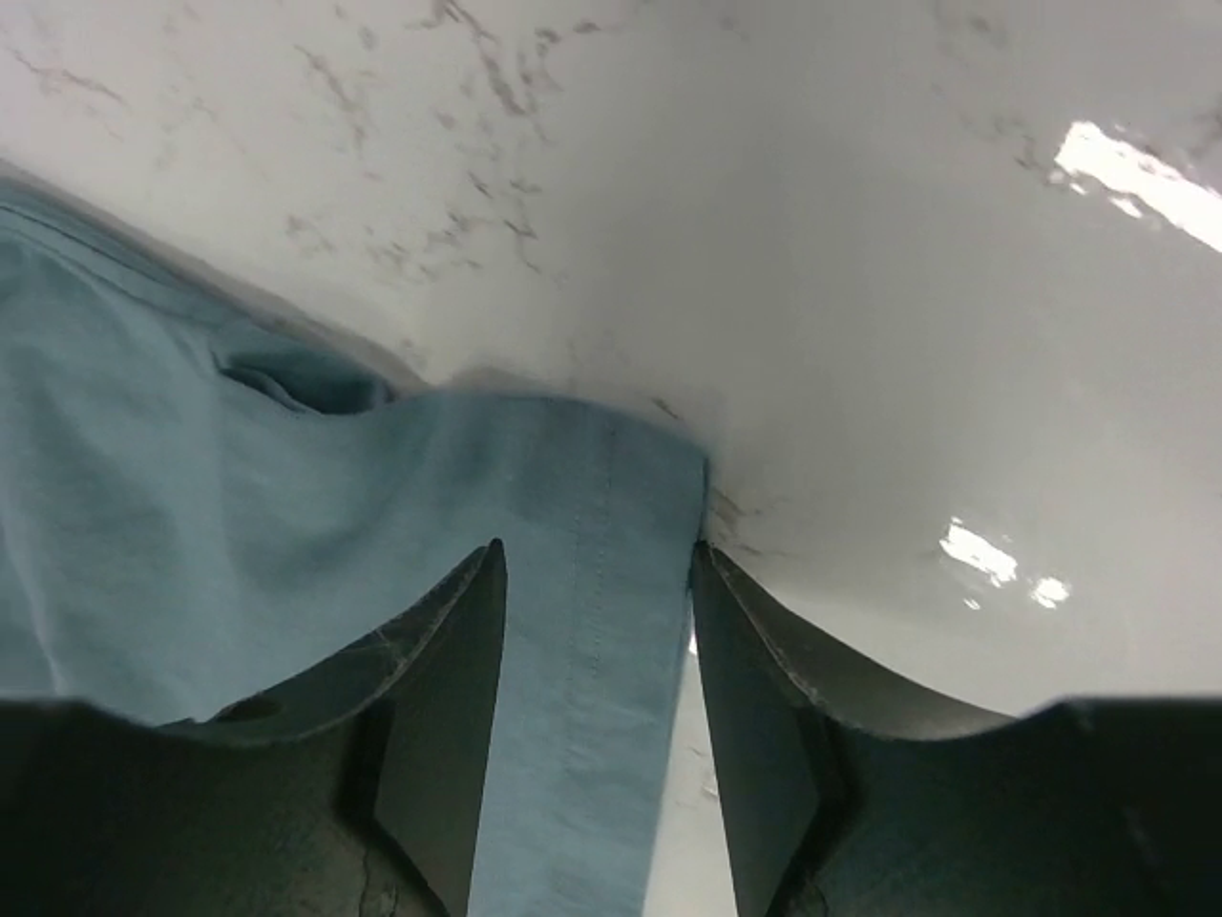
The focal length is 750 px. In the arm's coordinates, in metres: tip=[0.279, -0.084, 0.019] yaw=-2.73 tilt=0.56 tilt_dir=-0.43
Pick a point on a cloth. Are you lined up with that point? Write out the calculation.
Cloth: pixel (226, 505)
Going straight down, the gripper lands at: (614, 542)
Gap right in the picture ≈ -0.101 m
Gap up in the picture ≈ -0.007 m (as if seen from straight overhead; perspective puts the point's pixel above the landing spot)
Picture right, in the arm's axes = (cos(yaw), sin(yaw)) = (cos(-2.73), sin(-2.73)) = (-0.916, -0.400)
Picture up, in the arm's axes = (-sin(yaw), cos(yaw)) = (0.400, -0.916)
Move = gap right × picture right + gap up × picture up = -0.101 × (-0.916, -0.400) + (-0.007) × (0.400, -0.916) = (0.090, 0.047) m
Target = tip + move = (0.279, -0.084) + (0.090, 0.047) = (0.369, -0.037) m
Length of the move = √(0.090² + 0.047²) = 0.102 m
Lined up (within 0.02 m)? 0.102 ≥ 0.02, so no
